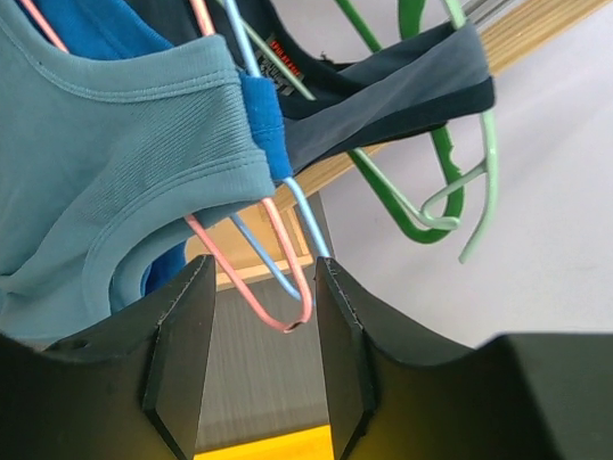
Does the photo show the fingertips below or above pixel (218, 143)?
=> below
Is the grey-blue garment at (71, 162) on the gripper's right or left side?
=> left
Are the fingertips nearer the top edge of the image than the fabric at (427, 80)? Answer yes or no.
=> no
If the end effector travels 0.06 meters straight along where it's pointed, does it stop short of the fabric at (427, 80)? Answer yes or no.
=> yes
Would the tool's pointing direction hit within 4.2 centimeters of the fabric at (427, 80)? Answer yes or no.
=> no
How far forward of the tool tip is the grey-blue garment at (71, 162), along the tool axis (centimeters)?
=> 9.2 centimeters
